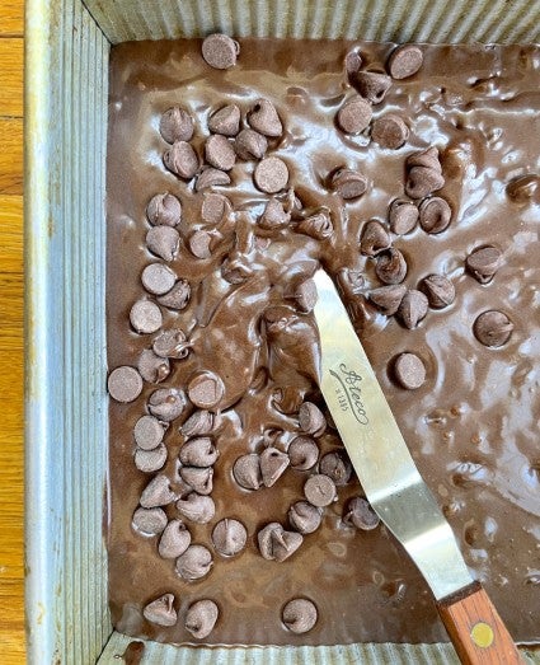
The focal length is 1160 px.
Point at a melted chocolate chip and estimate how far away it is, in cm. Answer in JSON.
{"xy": [201, 618], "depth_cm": 39.4}
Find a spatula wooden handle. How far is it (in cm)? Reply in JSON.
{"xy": [478, 628], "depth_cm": 35.3}
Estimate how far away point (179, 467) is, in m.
0.400
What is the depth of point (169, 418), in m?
0.397
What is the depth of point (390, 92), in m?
0.397
